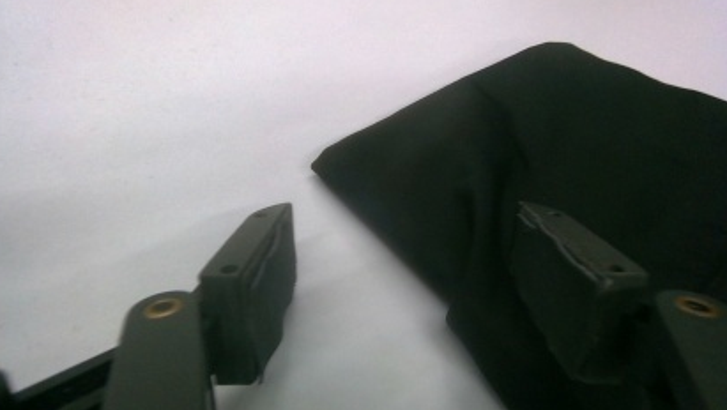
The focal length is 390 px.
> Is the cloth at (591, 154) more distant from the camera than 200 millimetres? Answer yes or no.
no
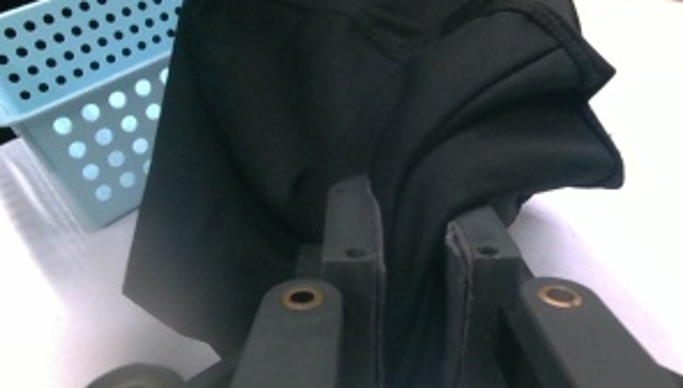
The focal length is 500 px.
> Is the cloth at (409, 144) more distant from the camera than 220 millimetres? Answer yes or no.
no
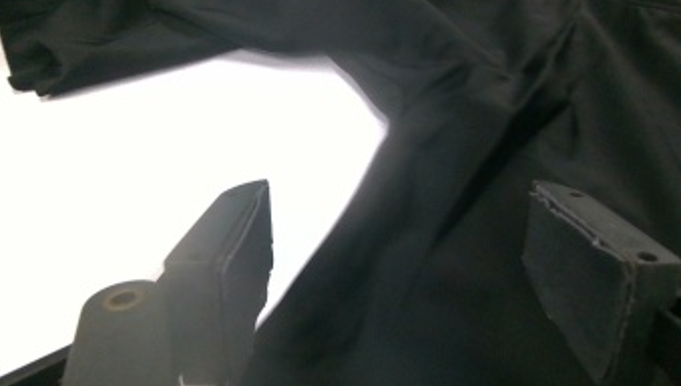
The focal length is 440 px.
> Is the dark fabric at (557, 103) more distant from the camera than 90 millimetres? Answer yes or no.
yes
